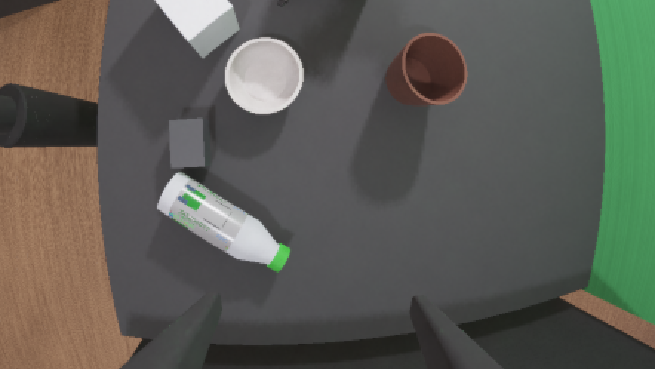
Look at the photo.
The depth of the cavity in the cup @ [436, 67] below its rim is 0.071 m.
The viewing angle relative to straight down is 11 degrees.
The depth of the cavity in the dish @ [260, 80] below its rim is 0.030 m.
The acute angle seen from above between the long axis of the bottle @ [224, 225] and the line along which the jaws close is 32 degrees.
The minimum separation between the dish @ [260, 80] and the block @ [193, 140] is 0.037 m.
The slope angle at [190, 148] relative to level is 0 degrees.
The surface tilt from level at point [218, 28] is 90 degrees.
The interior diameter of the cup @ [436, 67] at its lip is 0.071 m.
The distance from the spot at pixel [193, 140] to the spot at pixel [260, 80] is 0.102 m.
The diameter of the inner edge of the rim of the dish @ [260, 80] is 0.075 m.
